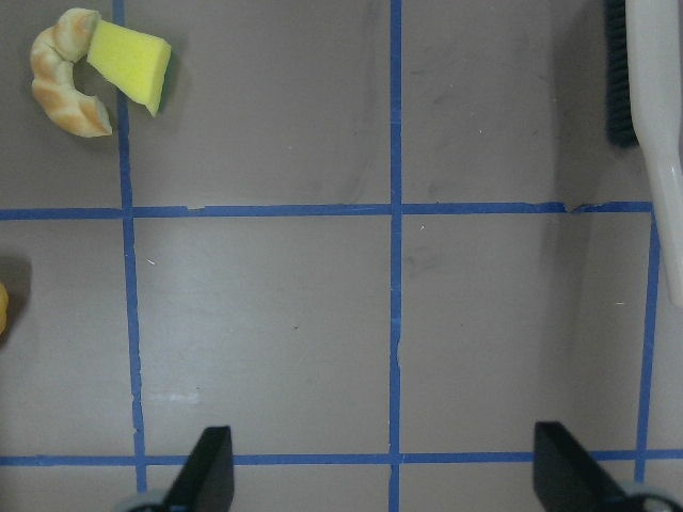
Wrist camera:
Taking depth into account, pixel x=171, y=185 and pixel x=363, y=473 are 326mm apart.
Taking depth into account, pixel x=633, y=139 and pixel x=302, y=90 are 299mm apart.
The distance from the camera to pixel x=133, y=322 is 458mm.
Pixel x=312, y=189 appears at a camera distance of 446mm.
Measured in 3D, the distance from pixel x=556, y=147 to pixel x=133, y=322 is 418mm.
